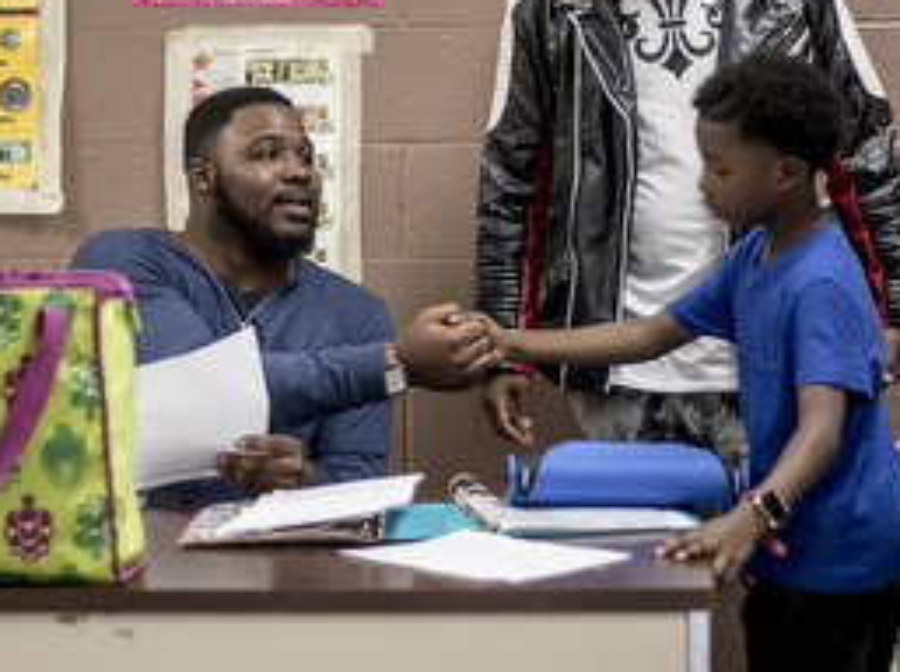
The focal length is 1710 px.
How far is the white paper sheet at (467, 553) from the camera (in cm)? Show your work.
Edge pixels: (341, 553), (627, 559)
Actual size ≈ 32.9 cm
Apparent size = √((627 − 341)² + (559 − 553)²) = 286 px
Distance = focal length × actual size ÷ apparent size = 1710 × 32.9 ÷ 286 = 196.7 cm
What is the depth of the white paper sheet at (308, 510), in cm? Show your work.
Edge pixels: (230, 519), (414, 493)
Actual size ≈ 23.3 cm
Apparent size = √((414 − 230)² + (519 − 493)²) = 186 px
Distance = focal length × actual size ÷ apparent size = 1710 × 23.3 ÷ 186 = 214.2 cm
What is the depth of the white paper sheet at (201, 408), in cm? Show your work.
Edge pixels: (251, 324), (139, 492)
Actual size ≈ 27.5 cm
Apparent size = √((251 − 139)² + (492 − 324)²) = 202 px
Distance = focal length × actual size ÷ apparent size = 1710 × 27.5 ÷ 202 = 232.8 cm
